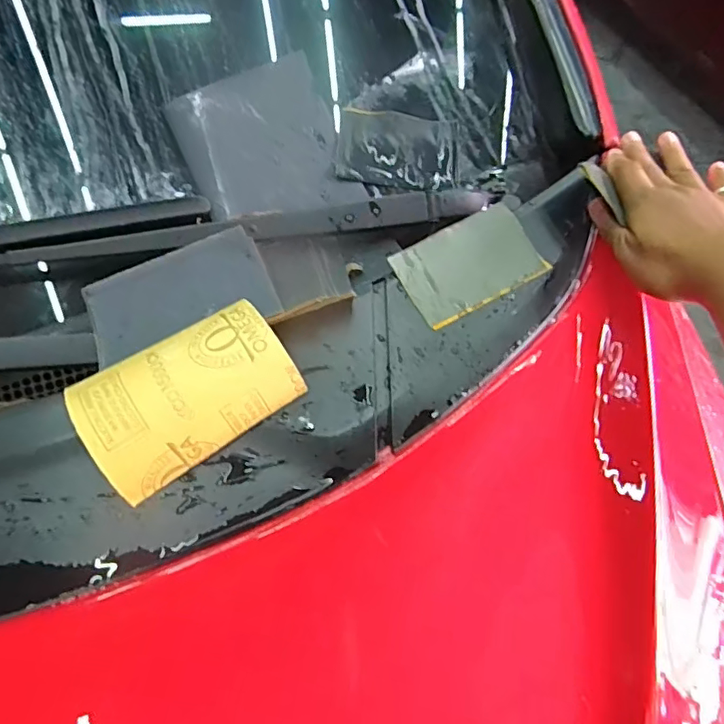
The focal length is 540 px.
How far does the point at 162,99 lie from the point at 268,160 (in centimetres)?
11.6

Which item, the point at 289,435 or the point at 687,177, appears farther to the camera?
the point at 687,177

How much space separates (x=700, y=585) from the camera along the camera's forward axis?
448mm

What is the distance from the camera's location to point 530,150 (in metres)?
0.552

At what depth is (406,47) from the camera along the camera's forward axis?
536mm

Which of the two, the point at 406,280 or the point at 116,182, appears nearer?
the point at 406,280

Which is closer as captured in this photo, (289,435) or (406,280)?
(289,435)

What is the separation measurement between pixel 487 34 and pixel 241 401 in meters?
0.456

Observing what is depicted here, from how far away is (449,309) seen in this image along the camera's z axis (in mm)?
431

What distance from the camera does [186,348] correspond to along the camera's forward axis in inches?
14.75

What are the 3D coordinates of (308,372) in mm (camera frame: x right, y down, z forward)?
(-39, 8, 398)

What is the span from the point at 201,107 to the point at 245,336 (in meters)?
0.246

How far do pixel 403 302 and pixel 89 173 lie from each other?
0.993ft

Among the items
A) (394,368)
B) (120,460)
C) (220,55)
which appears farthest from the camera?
(220,55)

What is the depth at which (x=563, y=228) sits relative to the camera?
0.471 m

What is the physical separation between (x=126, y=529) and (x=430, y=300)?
27.3 centimetres

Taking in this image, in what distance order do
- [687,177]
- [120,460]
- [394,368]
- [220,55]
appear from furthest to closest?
1. [220,55]
2. [687,177]
3. [394,368]
4. [120,460]

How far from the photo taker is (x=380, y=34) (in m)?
0.534

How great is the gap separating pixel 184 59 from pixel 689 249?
457 millimetres

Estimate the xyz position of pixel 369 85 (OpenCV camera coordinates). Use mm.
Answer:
(7, -266, 523)

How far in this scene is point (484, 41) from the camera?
0.552 metres

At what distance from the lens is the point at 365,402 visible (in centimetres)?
39.0

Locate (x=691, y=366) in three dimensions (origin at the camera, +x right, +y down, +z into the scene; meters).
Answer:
(0.316, 0.004, 0.521)
